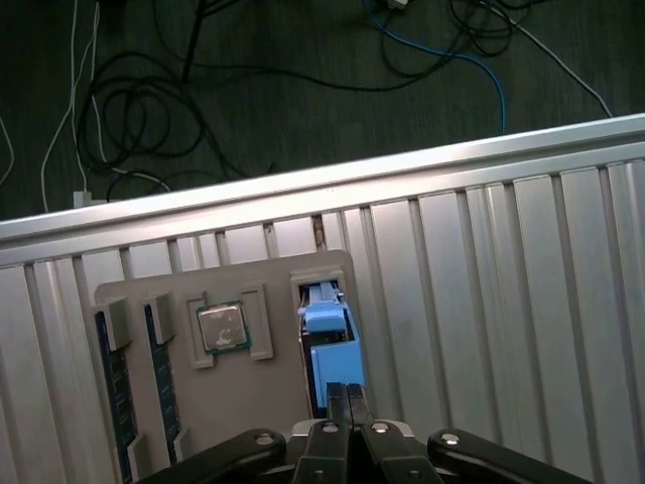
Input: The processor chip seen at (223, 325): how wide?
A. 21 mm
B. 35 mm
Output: B
